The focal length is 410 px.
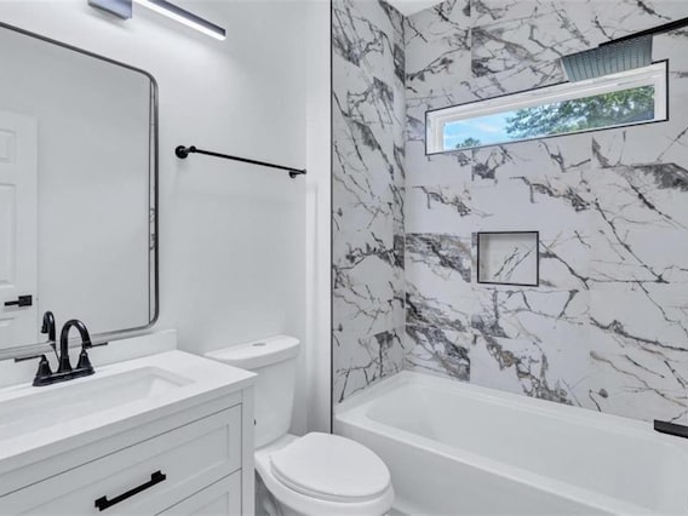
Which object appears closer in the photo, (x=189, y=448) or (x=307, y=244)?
(x=189, y=448)

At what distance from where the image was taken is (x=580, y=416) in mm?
2160

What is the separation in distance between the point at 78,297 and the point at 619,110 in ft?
8.69

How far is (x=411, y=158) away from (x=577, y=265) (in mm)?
1241

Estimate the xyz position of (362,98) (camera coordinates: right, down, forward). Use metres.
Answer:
(0.11, -0.95, 2.45)

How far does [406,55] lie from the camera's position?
9.35ft

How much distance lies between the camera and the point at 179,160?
171 centimetres

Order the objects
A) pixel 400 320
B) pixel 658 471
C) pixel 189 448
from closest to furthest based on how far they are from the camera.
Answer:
1. pixel 189 448
2. pixel 658 471
3. pixel 400 320

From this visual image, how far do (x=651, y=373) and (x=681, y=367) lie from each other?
124mm

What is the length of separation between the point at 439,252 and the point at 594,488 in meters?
1.48

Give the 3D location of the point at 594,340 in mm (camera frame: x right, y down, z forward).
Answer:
(1312, 435, 2158)

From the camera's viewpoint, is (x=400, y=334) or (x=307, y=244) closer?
(x=307, y=244)

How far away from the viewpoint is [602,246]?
2123mm

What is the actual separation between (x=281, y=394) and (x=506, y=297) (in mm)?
1430

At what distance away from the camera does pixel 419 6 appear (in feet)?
8.91

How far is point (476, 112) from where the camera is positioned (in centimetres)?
263

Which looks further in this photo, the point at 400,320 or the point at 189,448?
the point at 400,320

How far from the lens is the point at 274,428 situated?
186 cm

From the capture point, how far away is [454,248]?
8.64 ft

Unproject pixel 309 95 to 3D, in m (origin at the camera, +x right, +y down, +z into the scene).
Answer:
(-0.19, -0.91, 2.30)

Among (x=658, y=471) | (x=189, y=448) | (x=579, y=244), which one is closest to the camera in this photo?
(x=189, y=448)

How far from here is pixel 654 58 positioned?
6.55 ft

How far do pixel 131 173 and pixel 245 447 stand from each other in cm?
107
